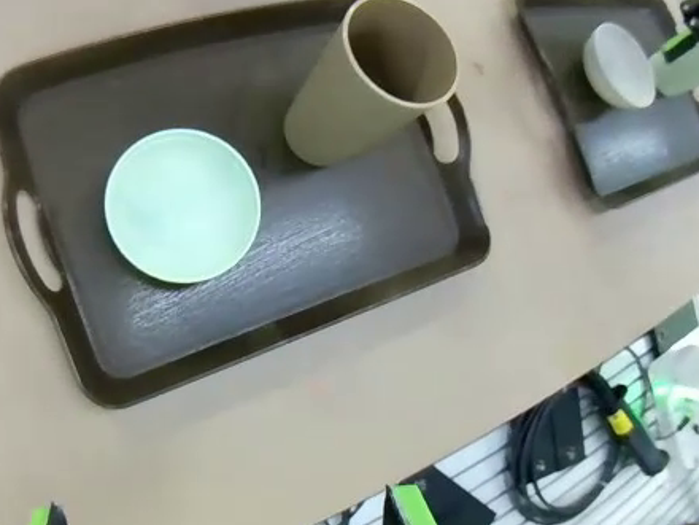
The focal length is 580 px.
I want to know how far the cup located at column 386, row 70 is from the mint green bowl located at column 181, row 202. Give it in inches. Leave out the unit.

7.6

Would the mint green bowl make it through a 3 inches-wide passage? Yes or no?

no

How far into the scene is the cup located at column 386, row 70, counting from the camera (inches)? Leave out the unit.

16.6

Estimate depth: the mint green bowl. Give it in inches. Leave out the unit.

17.0

